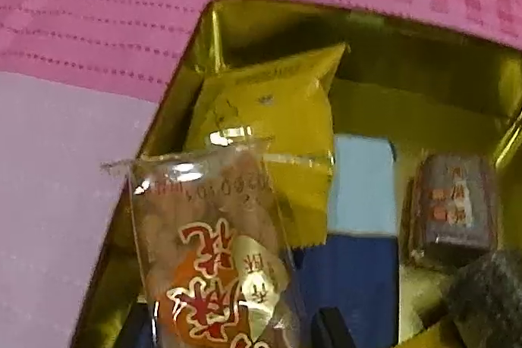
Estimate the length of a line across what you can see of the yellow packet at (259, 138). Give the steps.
Actual span: about 5.8 cm
Endpoints: (188, 130), (333, 148)
Span in the image = sqrt((333 - 188)^2 + (148 - 130)^2) = 146 px
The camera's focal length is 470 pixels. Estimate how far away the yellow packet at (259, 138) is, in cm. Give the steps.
Distance = focal length * actual span / span in the image = 470 * 5.8 / 146 = 18.7 cm
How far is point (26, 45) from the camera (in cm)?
25.8
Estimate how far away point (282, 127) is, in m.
0.171
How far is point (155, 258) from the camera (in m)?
0.123
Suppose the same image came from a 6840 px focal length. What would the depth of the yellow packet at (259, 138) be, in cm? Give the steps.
Distance = focal length * actual span / span in the image = 6840 * 5.8 / 146 = 271.7 cm
